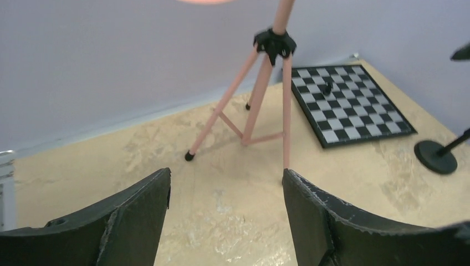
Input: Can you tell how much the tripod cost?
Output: No, I can't tell its price from this photo.
Input: Gripper needs to go left or right to reach the tripod seen at x=261, y=93?
Output: Right
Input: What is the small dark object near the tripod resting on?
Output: It is resting on the black-and-white checkered board.
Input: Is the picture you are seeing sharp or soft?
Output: It is rather soft and low in resolution, so fine details are hard to make out.
